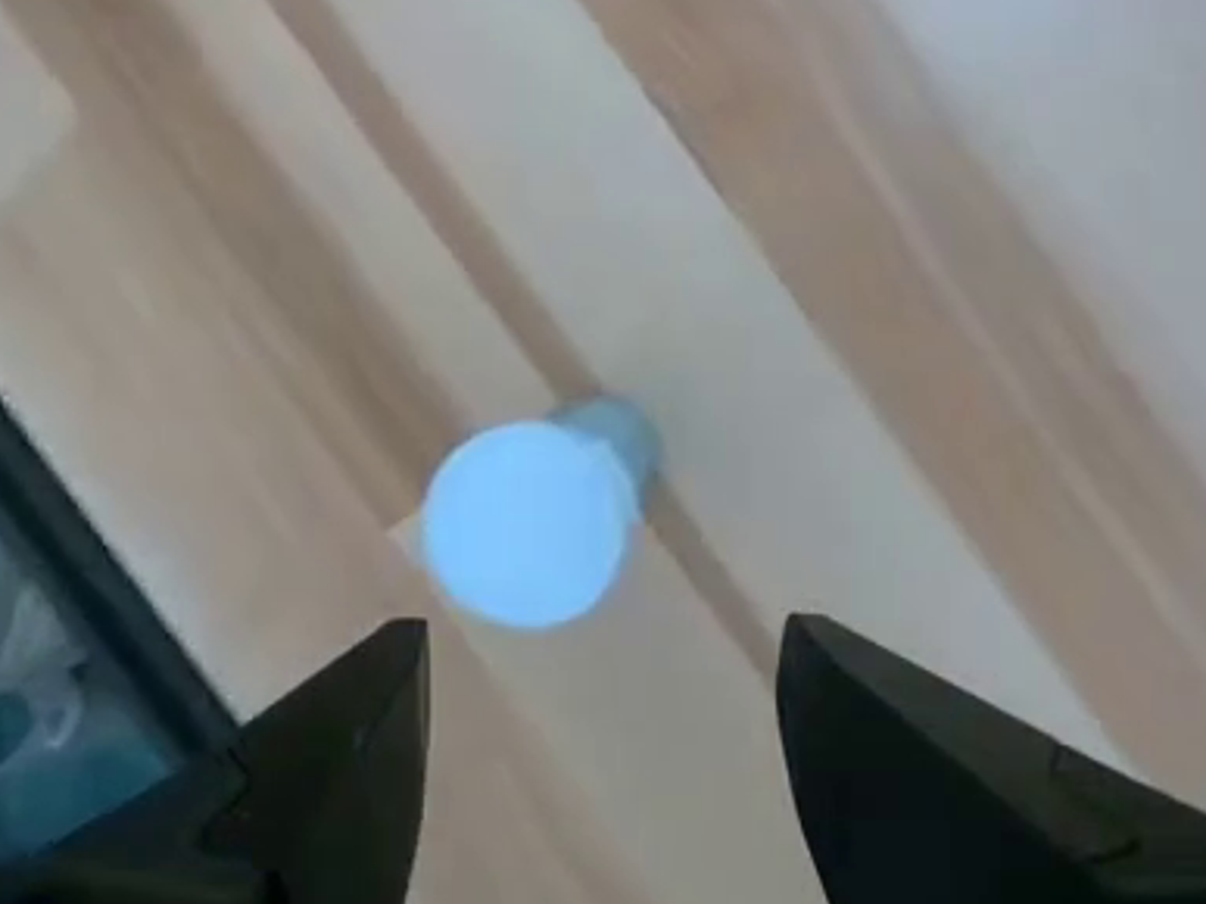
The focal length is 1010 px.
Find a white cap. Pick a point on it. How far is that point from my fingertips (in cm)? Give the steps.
Where the fingertips would meet: at (617, 655), depth ≈ 10.9 cm
White cap: at (528, 522), depth ≈ 12.4 cm
Ahead = object depth - fingertip depth = 12.4 - 10.9 = 1.5 cm
Right of the fingertips ≈ -0.9 cm
Down from the fingertips ≈ -1.4 cm
Total distance = √(ahead² + right² + down²) = √(1.5² + (-0.9)² + (-1.4)²) = 2.2 cm
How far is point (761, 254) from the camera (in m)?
0.171
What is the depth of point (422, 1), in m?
0.175
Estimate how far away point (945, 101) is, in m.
0.160
